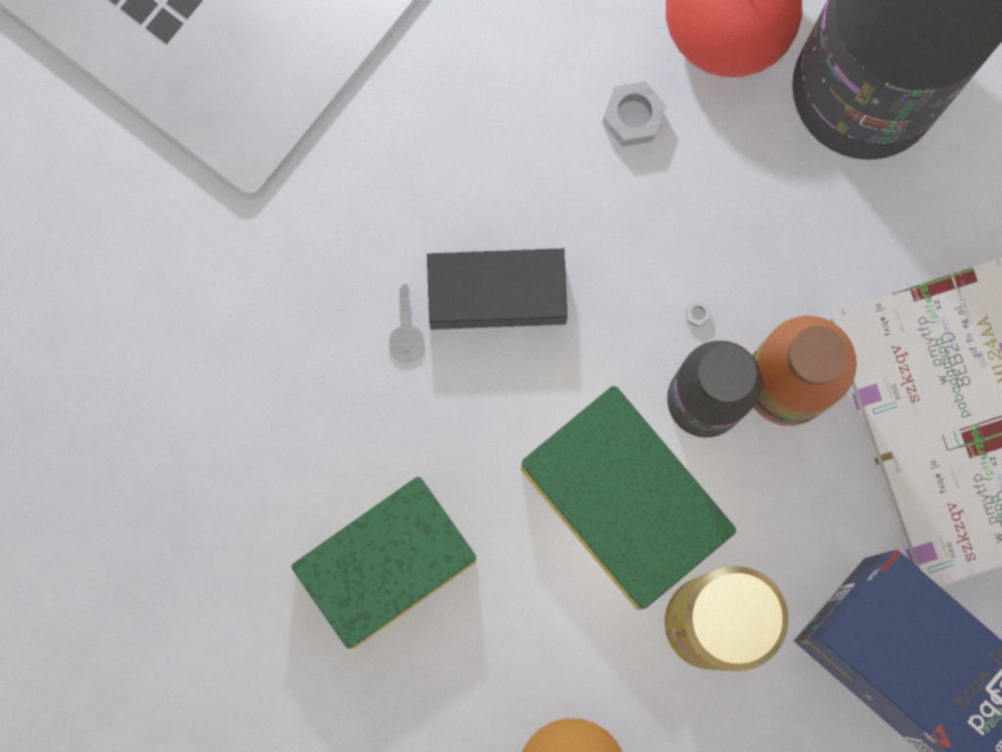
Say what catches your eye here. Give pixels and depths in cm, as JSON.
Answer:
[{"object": "bottle", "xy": [714, 389], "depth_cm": 111.7}, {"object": "key", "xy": [406, 332], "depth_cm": 123.0}]

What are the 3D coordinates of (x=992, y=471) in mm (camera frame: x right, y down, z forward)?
(277, 54, 1203)

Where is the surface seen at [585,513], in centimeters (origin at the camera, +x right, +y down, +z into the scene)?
(4.7, 7.6, 118.5)

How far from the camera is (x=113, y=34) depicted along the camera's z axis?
1.243 meters

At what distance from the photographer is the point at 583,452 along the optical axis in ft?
3.901

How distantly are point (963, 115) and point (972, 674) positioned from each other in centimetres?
34.0

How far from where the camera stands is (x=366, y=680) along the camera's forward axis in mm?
1208

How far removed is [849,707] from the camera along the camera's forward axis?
3.961ft

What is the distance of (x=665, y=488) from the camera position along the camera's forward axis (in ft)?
3.894

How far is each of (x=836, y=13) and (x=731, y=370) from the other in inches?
7.54

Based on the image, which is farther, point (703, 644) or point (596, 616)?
point (596, 616)

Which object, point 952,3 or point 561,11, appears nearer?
point 952,3

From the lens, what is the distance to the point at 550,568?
121.6 cm

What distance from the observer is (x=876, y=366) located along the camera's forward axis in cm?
121.1

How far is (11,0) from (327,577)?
1.266 ft

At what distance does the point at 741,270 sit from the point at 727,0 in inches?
6.18

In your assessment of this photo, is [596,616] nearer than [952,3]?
No

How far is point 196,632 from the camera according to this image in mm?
1211
